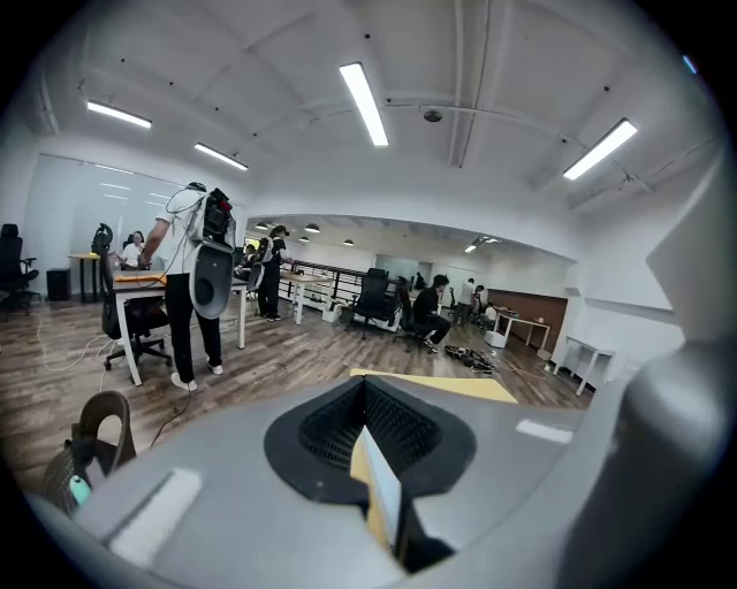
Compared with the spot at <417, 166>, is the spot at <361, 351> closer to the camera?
yes

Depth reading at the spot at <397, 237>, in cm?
500

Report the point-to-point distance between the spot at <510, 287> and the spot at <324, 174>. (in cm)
610

